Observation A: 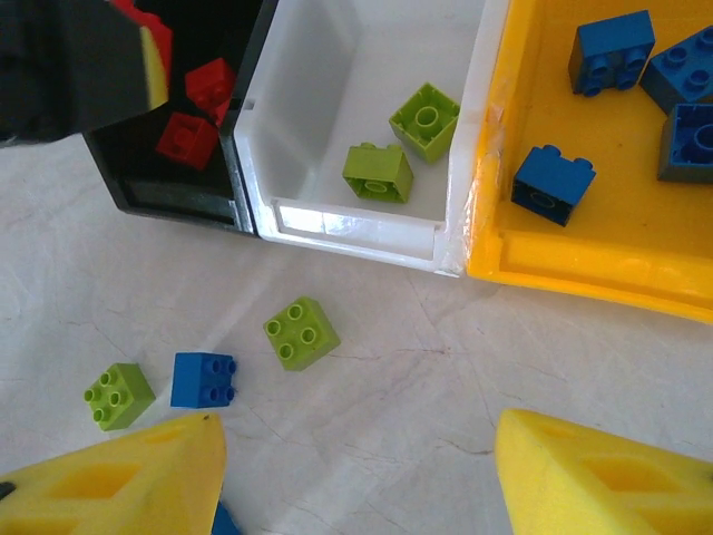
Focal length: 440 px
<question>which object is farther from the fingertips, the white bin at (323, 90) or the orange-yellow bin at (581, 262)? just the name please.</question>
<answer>the white bin</answer>
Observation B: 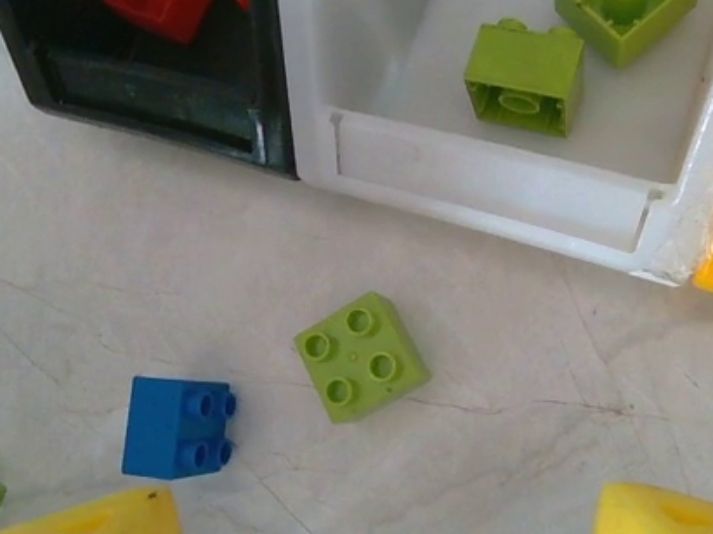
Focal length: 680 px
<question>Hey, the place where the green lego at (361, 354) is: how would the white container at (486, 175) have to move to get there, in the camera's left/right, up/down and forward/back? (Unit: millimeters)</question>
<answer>35 mm left / 53 mm down / 23 mm forward</answer>
